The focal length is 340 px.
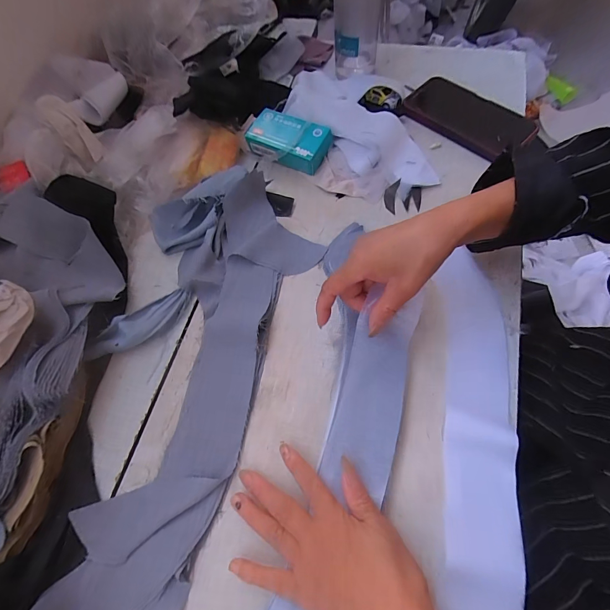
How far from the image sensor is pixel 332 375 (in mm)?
341

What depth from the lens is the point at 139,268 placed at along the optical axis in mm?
421

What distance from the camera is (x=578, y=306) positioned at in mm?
722

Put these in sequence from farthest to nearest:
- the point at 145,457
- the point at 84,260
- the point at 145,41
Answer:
the point at 145,41, the point at 84,260, the point at 145,457

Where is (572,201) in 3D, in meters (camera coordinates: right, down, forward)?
(0.219, -0.085, 0.282)

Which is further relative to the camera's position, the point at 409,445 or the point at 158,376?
the point at 158,376

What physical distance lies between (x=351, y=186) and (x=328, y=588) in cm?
40.2

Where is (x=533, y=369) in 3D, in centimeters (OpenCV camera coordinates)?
(26.0, 7.4, 39.2)

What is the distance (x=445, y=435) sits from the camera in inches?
12.22

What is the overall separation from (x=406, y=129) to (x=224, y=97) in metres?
0.246

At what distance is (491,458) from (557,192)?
22.8cm

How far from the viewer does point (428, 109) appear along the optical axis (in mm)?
478

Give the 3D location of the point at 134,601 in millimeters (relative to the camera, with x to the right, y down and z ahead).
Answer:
(-136, 237, 274)

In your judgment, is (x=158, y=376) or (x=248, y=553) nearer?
(x=248, y=553)

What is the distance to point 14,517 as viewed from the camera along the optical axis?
281 millimetres

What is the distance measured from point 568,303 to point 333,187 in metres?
0.616

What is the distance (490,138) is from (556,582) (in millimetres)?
481

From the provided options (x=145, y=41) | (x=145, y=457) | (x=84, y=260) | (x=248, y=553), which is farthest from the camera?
(x=145, y=41)

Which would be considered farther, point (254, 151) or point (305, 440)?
point (254, 151)

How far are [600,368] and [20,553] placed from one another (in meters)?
0.570

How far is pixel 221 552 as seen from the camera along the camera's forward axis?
29.1 cm

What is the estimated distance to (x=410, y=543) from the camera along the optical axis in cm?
28.0

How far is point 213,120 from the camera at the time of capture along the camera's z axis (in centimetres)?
44.3
